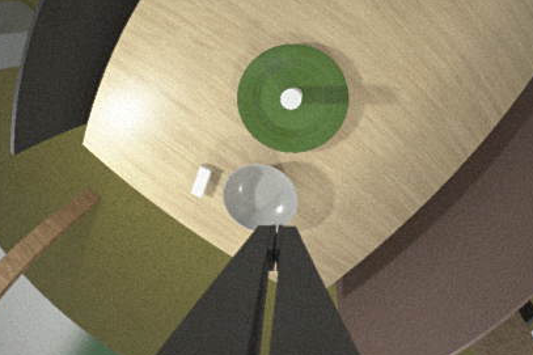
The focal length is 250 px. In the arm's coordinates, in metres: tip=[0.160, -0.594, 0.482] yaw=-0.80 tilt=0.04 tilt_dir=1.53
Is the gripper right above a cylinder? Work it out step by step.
Cylinder: at (291, 98)
Going straight down, the gripper lands at: (301, 114)
Error right in the picture ≈ -0.013 m
Error up in the picture ≈ 0.038 m
Picture right, in the arm's axes = (cos(yaw), sin(yaw)) = (cos(-0.80), sin(-0.80)) = (0.697, -0.717)
Picture up, in the arm's axes = (-sin(yaw), cos(yaw)) = (0.717, 0.697)
Move = error right × picture right + error up × picture up = -0.013 × (0.697, -0.717) + 0.038 × (0.717, 0.697) = (0.018, 0.036) m
Target = tip + move = (0.160, -0.594) + (0.018, 0.036) = (0.178, -0.558) m
Length of the move = √(0.018² + 0.036²) = 0.040 m
Lined up (within 0.02 m)? 0.040 ≥ 0.02, so no
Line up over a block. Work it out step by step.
Block: at (202, 180)
Going straight down, the gripper lands at: (301, 114)
Error right in the picture ≈ -0.212 m
Error up in the picture ≈ -0.136 m
Picture right, in the arm's axes = (cos(yaw), sin(yaw)) = (cos(-0.80), sin(-0.80)) = (0.697, -0.717)
Picture up, in the arm's axes = (-sin(yaw), cos(yaw)) = (0.717, 0.697)
Move = error right × picture right + error up × picture up = -0.212 × (0.697, -0.717) + (-0.136) × (0.717, 0.697) = (-0.245, 0.057) m
Target = tip + move = (0.160, -0.594) + (-0.245, 0.057) = (-0.085, -0.537) m
Length of the move = √((-0.245)² + 0.057²) = 0.252 m
Lined up to begin with (within 0.02 m)? 0.252 ≥ 0.02, so no
